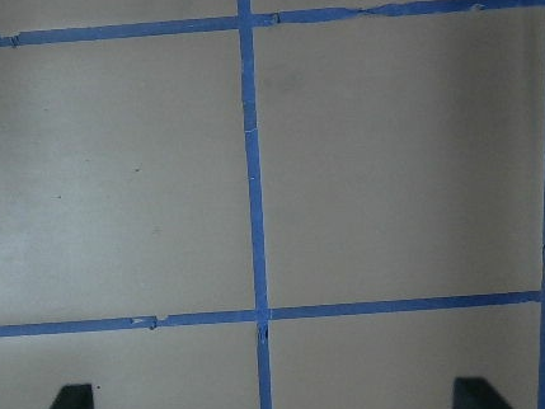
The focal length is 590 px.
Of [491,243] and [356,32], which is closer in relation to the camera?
[356,32]

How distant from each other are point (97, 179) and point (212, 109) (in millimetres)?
110

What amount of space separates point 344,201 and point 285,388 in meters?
0.172

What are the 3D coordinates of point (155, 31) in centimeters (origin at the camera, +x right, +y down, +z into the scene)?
(-9.0, -13.4, 44.8)

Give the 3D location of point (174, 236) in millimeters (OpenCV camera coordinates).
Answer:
(-81, 27, 485)

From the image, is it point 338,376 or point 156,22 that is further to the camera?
point 338,376

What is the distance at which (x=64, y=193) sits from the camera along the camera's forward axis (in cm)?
47.1

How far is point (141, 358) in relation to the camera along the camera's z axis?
50.6cm

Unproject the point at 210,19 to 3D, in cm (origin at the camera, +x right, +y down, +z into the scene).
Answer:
(-4.8, -14.3, 44.9)

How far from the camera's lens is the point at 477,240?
0.503m

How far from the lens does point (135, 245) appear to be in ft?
1.588

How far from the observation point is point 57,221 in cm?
47.5

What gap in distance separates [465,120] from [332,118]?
10.6 cm

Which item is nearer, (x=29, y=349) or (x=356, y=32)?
(x=356, y=32)

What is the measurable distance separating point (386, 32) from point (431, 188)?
0.130 meters

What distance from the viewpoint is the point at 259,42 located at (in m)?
0.456

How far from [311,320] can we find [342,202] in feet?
0.344

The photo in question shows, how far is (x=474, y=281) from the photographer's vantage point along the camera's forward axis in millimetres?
511

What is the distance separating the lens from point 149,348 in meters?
0.505

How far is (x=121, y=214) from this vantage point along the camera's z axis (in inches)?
18.81

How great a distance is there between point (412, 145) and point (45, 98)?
0.295 metres
